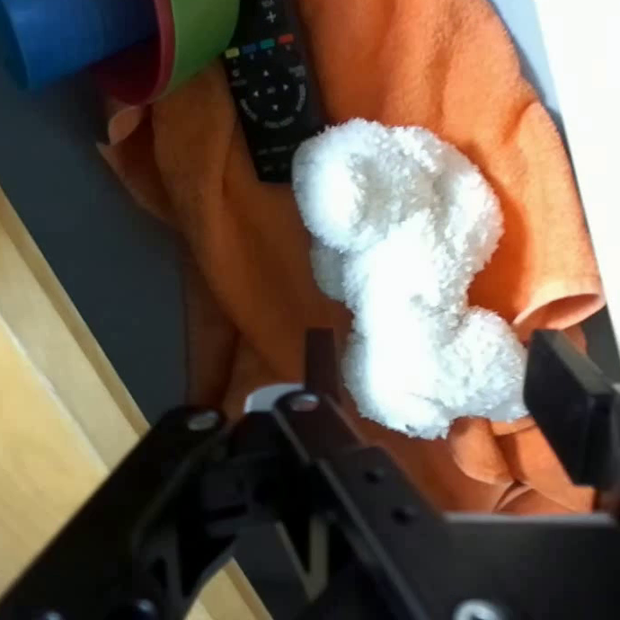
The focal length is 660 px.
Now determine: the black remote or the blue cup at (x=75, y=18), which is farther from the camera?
The black remote
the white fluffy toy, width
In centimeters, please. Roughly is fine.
Approximately 9cm
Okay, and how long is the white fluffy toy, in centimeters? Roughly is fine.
Approximately 15cm
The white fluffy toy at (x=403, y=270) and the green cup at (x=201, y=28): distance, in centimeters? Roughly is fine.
Approximately 15cm
